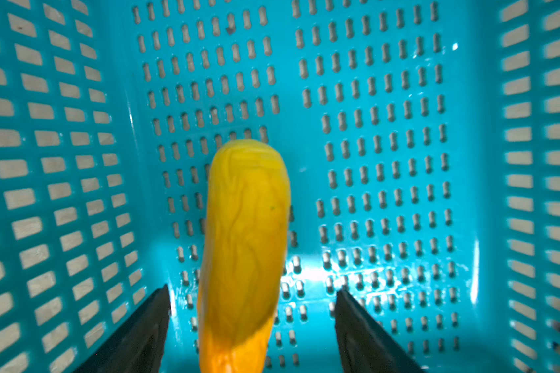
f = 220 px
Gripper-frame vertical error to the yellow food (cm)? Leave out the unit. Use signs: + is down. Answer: -4.7
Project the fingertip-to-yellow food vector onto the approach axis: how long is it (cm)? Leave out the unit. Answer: 1.4
